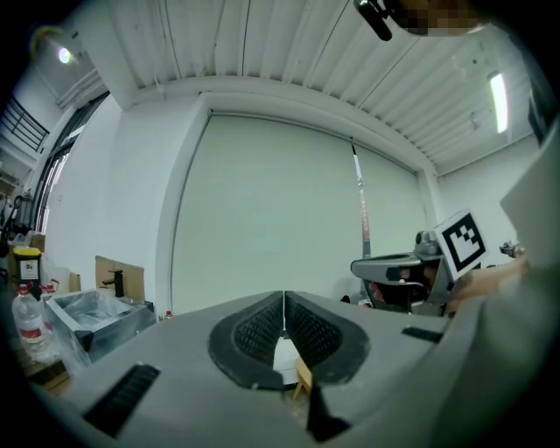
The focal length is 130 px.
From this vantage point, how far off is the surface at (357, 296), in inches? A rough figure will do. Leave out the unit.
45
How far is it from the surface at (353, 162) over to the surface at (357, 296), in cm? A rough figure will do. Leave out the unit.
154
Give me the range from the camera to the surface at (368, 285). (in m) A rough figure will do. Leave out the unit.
0.18
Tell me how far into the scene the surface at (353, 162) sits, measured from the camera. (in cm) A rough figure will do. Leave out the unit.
145
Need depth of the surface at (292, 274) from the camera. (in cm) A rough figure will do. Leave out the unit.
101
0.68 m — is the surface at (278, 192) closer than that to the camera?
no
